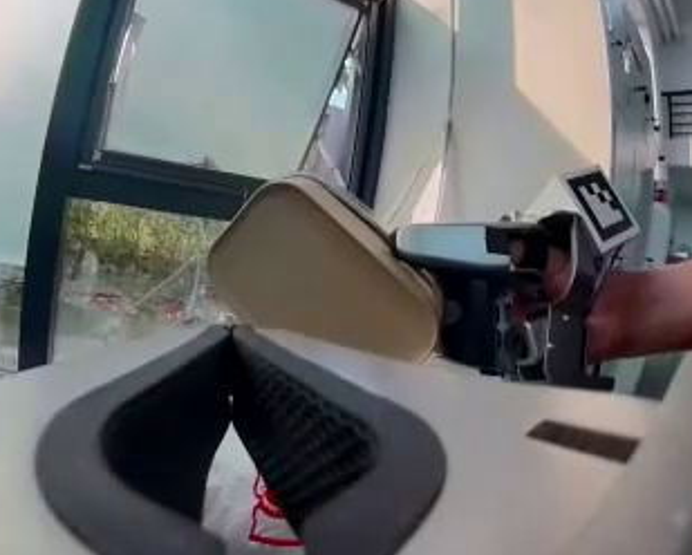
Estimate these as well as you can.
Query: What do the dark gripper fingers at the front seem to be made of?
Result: Dark rubber or flexible plastic
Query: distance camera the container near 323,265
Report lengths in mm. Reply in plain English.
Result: Looks like 239 millimetres.
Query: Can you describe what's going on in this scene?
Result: A pair of dark, textured gripper fingers reaches over a pale surface beside a large window. Beyond them is a beige, rounded case-like object, next to a device with a black-and-white square marker and what looks like a person's arm. Greenery is visible outside through the lower part of the window.
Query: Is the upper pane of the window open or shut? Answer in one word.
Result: Open
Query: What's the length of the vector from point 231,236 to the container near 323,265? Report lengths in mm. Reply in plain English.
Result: Around 69 millimetres, point to point.
